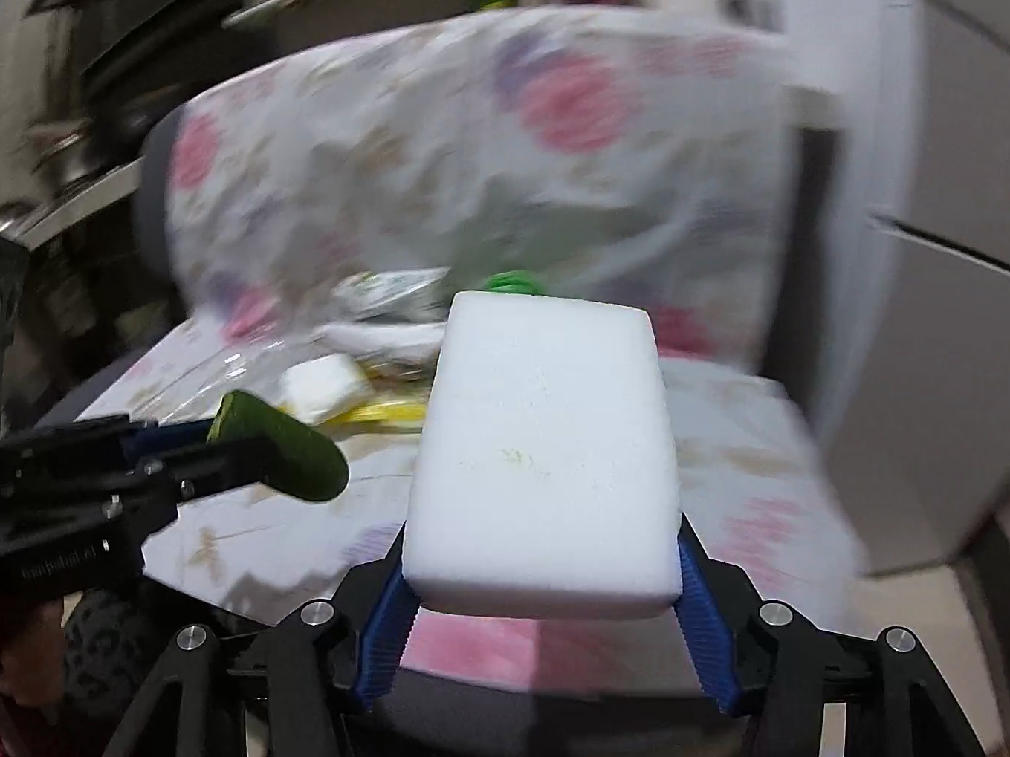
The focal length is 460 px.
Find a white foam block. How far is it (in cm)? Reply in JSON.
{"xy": [545, 486], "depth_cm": 10.9}
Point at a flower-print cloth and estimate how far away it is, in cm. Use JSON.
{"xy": [612, 154], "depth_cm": 37.4}
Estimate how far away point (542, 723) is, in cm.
16.6
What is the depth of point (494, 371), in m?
0.130
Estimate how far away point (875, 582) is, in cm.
65.6
